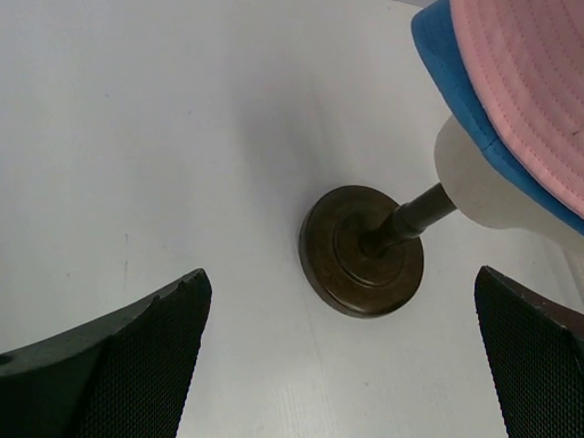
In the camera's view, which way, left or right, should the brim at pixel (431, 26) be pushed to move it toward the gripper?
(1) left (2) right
(1) left
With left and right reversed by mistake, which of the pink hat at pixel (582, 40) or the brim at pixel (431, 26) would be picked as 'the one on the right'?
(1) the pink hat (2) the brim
(2) the brim
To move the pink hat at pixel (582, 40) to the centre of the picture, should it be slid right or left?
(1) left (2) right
(1) left
